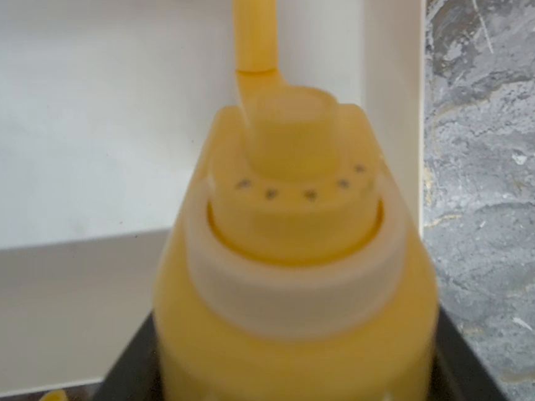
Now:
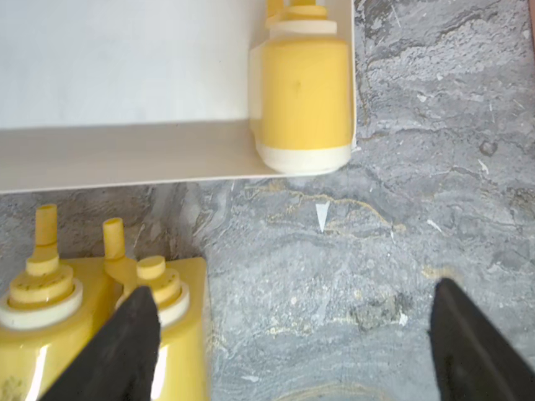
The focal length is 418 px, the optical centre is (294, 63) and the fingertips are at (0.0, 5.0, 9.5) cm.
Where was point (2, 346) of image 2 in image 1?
out of view
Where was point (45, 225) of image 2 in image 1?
out of view
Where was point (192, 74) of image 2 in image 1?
[151, 161]
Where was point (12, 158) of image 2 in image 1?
out of view
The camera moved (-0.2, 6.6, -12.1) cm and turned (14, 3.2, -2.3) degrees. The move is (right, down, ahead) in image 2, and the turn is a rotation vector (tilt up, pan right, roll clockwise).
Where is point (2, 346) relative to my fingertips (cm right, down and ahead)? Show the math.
Same point in image 1: out of view, so can't triangulate
Depth ≈ 18.2 cm
Right of the camera ≈ -12.8 cm
Down from the camera ≈ 11.6 cm
From the fingertips = (right, down, depth) - fingertips = (-12.8, 11.6, 18.2) - (0.0, 5.0, 9.5) = (-12.8, 6.6, 8.7) cm
Between the fingers? no
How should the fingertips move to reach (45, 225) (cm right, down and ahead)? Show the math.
Same point in image 1: out of view, so can't triangulate
Depth ≈ 23.6 cm
Right of the camera ≈ -14.1 cm
Down from the camera ≈ 8.6 cm
From the fingertips = (right, down, depth) - fingertips = (-14.1, 8.6, 23.6) - (0.0, 5.0, 9.5) = (-14.1, 3.6, 14.1) cm
Between the fingers? no
